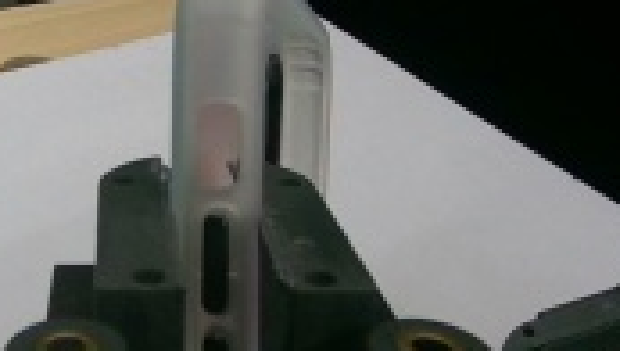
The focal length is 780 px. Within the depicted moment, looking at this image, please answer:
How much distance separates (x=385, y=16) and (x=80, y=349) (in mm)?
1176

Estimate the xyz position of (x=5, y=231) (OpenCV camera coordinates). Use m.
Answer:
(-0.141, 0.026, 0.343)

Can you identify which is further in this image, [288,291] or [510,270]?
[510,270]

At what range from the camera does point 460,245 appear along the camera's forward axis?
451 millimetres

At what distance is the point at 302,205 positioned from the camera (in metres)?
0.098

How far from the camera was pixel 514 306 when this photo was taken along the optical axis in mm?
426

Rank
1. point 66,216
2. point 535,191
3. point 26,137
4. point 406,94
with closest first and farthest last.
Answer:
1. point 66,216
2. point 26,137
3. point 535,191
4. point 406,94

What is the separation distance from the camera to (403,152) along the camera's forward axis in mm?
507

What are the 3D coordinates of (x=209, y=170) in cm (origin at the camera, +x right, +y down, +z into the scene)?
(-1.2, -0.1, 9.2)

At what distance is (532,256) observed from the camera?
1.523 feet

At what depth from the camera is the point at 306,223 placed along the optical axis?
9.3 cm

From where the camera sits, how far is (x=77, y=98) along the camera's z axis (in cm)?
44.1

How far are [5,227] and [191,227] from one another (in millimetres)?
283

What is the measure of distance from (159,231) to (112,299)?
0.048 ft

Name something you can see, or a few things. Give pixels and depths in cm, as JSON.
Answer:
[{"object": "case", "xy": [252, 281], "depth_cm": 9.2}]

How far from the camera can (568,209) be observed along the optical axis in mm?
513

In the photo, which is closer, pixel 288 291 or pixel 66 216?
pixel 288 291

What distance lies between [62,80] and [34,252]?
5.81 inches
